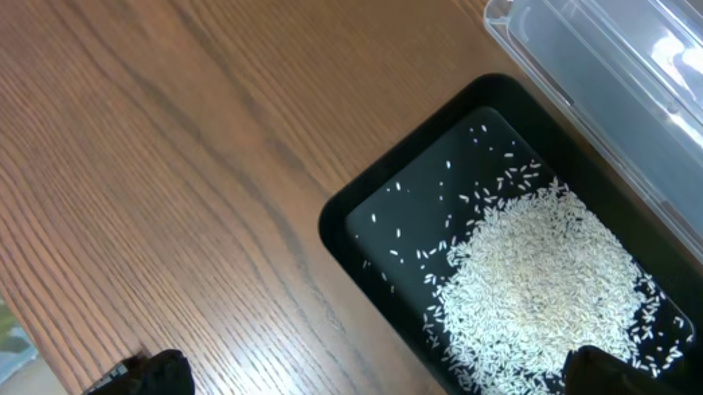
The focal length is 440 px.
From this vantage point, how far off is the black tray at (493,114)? 357 mm
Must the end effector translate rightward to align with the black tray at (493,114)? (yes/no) yes
